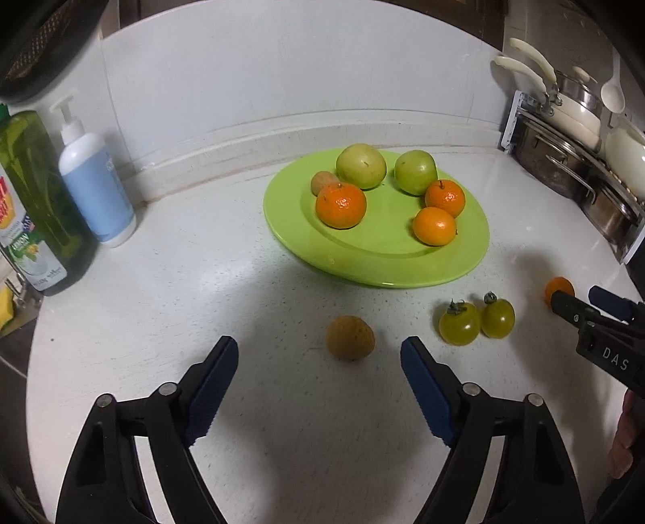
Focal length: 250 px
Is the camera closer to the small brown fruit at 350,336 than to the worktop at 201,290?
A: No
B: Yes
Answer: B
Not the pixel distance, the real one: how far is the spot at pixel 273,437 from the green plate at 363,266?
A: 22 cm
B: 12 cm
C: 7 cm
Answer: B
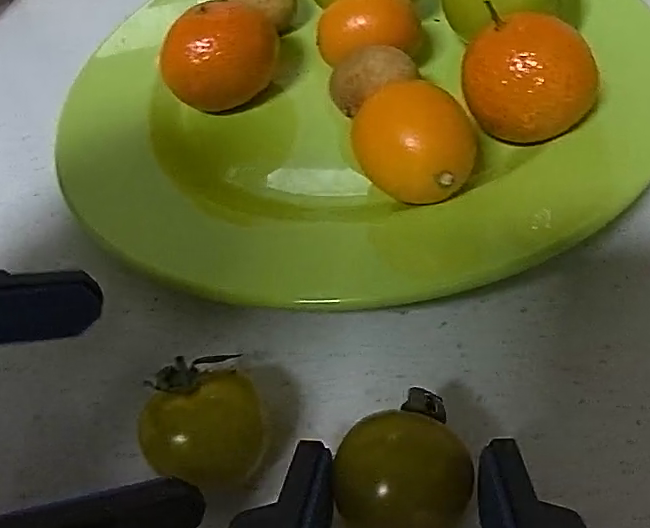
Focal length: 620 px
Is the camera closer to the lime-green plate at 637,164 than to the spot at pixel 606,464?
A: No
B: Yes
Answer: A
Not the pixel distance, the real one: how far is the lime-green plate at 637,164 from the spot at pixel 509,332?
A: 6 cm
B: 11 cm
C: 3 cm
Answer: A
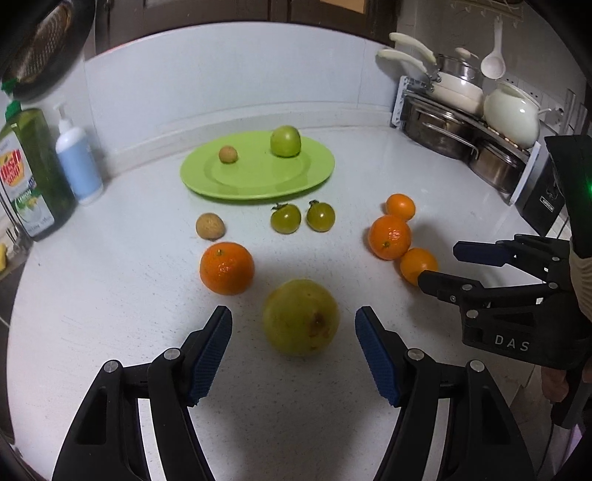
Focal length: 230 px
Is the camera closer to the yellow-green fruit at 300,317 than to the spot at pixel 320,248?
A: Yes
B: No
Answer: A
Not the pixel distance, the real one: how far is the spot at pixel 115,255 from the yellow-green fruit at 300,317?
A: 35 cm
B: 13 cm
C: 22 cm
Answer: C
